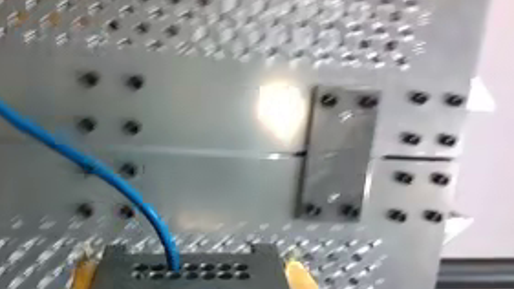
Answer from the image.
Question: Can u tell how long the small rectangular metal plate at pixel (339, 152) is
Give it in inches.
Answer: 3.9 inches

Question: how wide is the small rectangular metal plate at pixel (339, 152), more than 3 inches?
Answer: no

